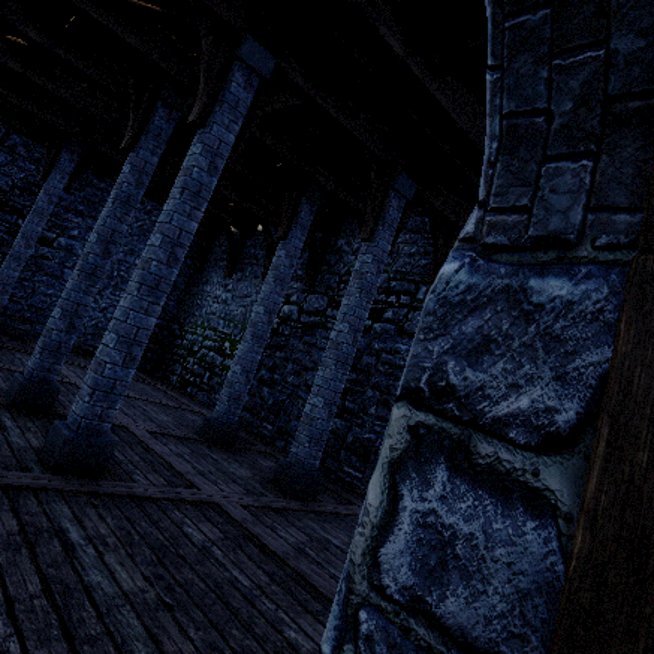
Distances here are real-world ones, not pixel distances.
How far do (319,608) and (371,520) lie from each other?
3.09 meters

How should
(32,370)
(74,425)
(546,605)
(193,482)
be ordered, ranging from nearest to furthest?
1. (546,605)
2. (74,425)
3. (193,482)
4. (32,370)

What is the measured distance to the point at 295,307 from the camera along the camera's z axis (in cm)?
1310

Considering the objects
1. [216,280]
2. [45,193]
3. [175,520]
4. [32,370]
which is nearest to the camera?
[175,520]

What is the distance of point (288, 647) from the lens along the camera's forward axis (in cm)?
348

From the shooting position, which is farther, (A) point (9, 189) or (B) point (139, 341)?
(A) point (9, 189)

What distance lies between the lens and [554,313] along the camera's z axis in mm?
1333

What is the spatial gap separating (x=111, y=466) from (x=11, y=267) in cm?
847

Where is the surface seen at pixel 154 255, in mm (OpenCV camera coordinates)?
(-1956, -858, 5539)

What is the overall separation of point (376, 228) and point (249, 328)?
3.37m

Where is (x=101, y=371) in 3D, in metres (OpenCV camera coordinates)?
(-2.43, 0.44, 5.40)

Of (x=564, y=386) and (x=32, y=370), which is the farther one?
(x=32, y=370)

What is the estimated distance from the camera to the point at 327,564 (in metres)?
5.18

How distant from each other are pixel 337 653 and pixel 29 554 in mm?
2926

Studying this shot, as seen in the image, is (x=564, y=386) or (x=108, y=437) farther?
(x=108, y=437)

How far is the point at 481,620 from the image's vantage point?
125cm

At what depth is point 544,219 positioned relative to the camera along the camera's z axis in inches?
56.3

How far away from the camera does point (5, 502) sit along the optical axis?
4.19m

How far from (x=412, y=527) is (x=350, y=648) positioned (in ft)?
1.27

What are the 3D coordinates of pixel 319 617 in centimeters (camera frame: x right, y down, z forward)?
(-4, 224, 404)

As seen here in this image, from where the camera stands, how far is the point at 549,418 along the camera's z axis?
127 cm

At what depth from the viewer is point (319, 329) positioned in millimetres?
12097

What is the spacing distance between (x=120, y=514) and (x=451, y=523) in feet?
13.7
